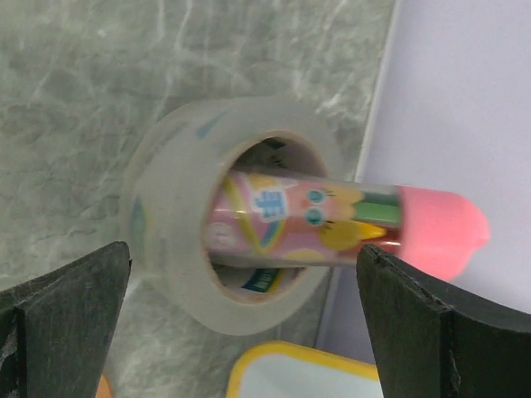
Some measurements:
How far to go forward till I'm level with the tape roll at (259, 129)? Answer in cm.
4.8 cm.
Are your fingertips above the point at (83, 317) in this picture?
Yes.
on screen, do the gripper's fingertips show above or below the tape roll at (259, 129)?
Below.
